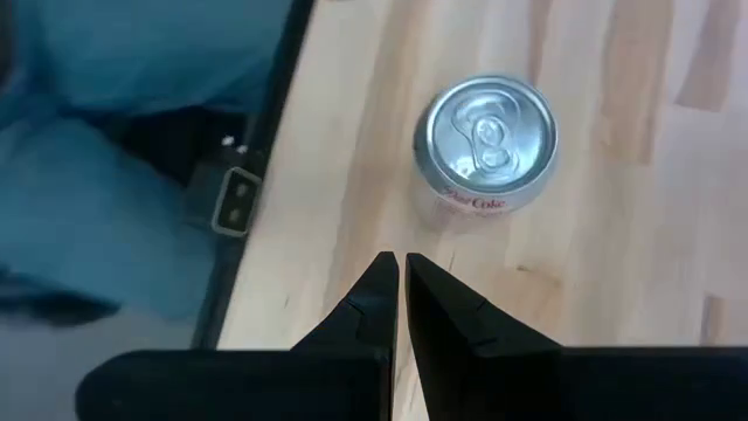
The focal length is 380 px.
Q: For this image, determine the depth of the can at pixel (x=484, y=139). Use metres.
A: Relative to the camera, the can at pixel (x=484, y=139) sits at a depth of 0.159 metres.
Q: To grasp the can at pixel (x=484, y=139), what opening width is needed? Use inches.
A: The span of the can at pixel (x=484, y=139) from edge to edge is 2.3 inches.
